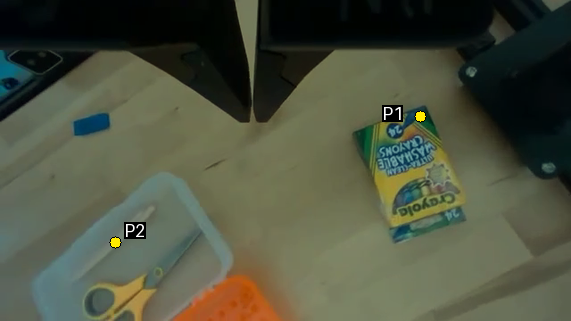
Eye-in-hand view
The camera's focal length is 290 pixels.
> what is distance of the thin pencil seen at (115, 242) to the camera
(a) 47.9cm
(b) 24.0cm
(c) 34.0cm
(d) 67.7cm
(c) 34.0cm
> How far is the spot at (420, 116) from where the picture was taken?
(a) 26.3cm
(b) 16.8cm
(a) 26.3cm
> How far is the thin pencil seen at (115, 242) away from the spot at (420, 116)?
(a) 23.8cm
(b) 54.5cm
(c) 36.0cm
(c) 36.0cm
